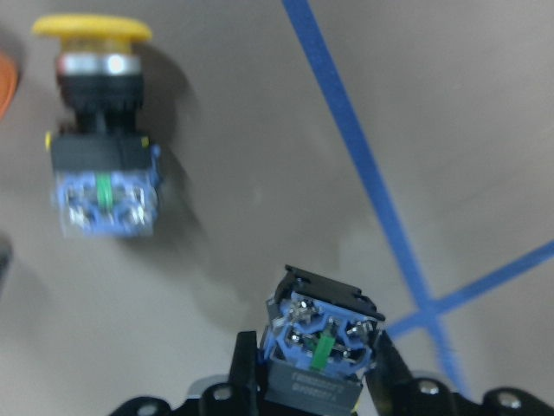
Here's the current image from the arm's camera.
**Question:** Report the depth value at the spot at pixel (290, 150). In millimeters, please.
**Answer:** 183

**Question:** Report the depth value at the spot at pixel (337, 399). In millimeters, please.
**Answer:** 108

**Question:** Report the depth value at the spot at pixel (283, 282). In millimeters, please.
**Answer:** 148

